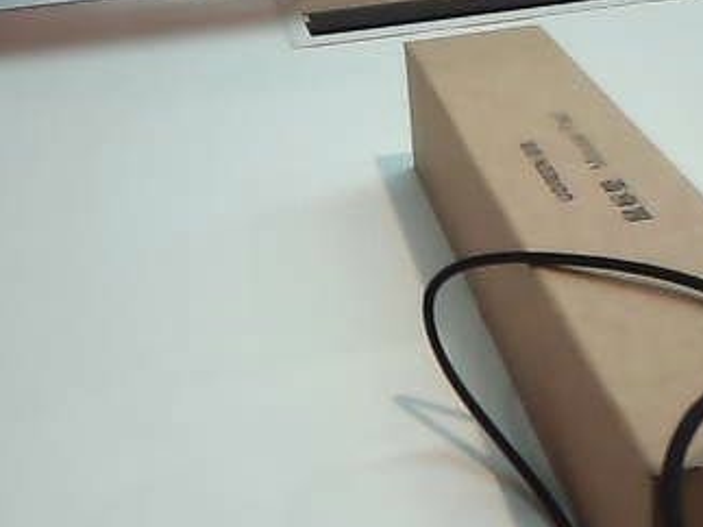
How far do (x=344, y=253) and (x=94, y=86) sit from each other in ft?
0.888

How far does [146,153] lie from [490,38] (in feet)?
0.653

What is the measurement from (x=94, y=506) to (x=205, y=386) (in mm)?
61

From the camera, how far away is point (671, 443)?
21.2cm

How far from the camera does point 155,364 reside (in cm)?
38.0

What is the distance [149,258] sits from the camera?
1.468 feet

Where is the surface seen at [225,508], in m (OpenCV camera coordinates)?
(-0.039, 0.076, 0.313)

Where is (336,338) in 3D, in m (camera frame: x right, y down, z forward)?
(-0.006, 0.029, 0.382)

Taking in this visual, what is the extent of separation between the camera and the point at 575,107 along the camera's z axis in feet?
1.249

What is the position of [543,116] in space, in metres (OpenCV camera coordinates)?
(0.074, -0.057, 0.375)

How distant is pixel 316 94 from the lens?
1.929 ft

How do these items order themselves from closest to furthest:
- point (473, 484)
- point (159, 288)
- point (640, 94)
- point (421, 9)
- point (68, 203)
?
1. point (473, 484)
2. point (159, 288)
3. point (68, 203)
4. point (640, 94)
5. point (421, 9)

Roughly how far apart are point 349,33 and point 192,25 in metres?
0.118

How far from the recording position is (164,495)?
0.321 meters

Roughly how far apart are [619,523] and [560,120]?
173mm

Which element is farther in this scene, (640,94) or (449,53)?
(640,94)

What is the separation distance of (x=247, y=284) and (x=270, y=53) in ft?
0.900

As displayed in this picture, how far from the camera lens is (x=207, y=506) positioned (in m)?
0.315

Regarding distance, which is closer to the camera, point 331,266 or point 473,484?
point 473,484

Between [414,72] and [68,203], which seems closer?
[414,72]

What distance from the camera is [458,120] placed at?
1.250ft

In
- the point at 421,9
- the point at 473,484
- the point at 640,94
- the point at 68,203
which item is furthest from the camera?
the point at 421,9

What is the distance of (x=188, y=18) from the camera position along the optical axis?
0.727 meters
